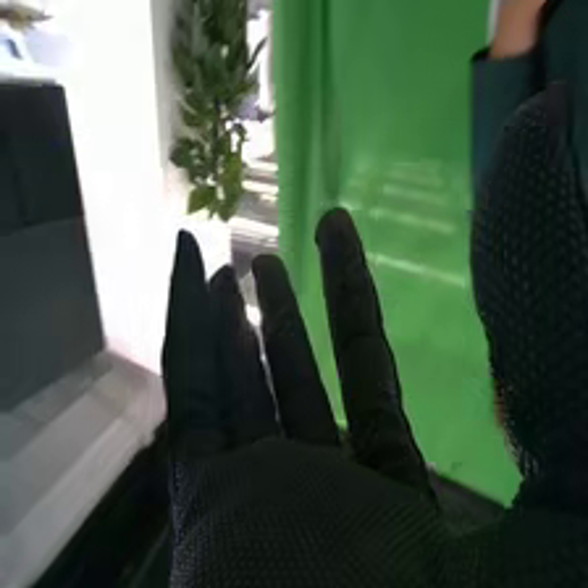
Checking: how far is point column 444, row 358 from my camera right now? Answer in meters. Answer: 1.26 metres
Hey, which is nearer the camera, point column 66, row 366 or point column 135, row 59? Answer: point column 66, row 366
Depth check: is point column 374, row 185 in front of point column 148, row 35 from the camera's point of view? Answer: yes
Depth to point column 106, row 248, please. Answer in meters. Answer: 2.65 metres
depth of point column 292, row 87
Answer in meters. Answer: 1.26 metres
